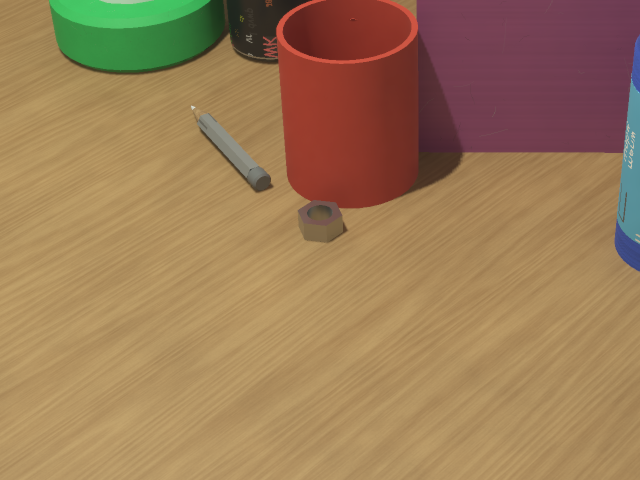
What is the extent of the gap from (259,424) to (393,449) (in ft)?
0.185

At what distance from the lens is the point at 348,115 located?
64.1 centimetres

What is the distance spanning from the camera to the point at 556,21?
65.8 centimetres

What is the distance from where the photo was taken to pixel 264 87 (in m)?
0.769

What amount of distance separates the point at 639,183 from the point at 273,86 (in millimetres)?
246

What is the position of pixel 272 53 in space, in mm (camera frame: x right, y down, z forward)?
(-27, -107, 783)

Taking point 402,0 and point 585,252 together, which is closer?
point 585,252

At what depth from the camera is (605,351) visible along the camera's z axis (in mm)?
583

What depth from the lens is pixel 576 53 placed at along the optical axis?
668 millimetres

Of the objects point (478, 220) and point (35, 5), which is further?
point (35, 5)

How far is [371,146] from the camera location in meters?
0.653

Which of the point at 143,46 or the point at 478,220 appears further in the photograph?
the point at 143,46

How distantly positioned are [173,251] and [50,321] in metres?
0.071

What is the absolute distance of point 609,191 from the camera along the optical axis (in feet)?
2.214

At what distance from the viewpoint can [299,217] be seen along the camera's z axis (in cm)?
65.6

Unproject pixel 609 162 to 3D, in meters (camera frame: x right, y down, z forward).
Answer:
(0.147, -0.039, 0.695)

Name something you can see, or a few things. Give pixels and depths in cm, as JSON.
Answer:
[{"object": "mug", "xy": [350, 101], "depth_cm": 63.6}]

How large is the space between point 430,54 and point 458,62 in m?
0.015
